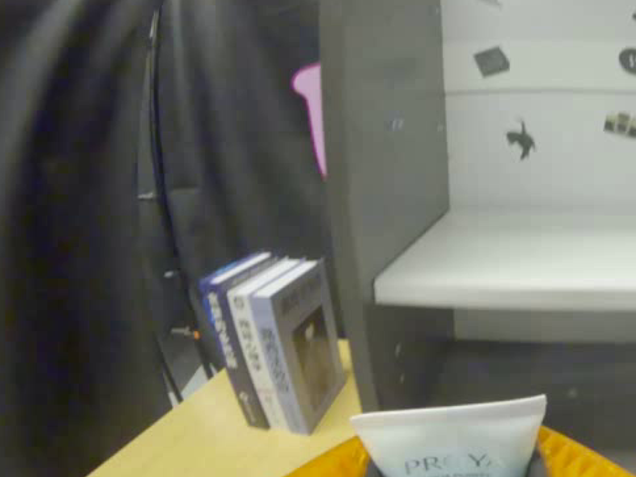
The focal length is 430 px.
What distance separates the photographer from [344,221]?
262 mm

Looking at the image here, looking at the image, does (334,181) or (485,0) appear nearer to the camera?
(334,181)

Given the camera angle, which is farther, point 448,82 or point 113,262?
point 113,262

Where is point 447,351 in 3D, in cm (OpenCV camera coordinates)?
(15.1, 15.7, 48.4)

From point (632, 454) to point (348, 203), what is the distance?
1.064ft

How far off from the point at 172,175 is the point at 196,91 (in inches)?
7.79

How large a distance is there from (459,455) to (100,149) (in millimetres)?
877

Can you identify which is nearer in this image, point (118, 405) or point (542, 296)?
point (542, 296)

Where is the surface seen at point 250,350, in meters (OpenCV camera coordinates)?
(-0.099, 0.169, 0.568)

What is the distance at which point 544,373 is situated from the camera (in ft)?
1.308

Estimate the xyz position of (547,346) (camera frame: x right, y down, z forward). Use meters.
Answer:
(0.272, 0.152, 0.453)

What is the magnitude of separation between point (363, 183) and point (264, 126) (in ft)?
1.745

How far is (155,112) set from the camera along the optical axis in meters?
0.854

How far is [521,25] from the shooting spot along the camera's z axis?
0.405 m

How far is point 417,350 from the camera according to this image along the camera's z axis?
0.379 meters

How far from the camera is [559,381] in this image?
14.81 inches

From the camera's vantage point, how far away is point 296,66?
0.698m

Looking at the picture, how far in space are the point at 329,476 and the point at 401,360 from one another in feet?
0.810

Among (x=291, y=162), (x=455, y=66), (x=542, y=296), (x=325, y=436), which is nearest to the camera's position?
(x=542, y=296)

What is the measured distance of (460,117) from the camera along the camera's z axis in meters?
0.463

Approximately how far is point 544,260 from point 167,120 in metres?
0.813

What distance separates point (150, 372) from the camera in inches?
35.14

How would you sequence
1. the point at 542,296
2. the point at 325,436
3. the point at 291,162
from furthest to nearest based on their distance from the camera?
1. the point at 291,162
2. the point at 325,436
3. the point at 542,296
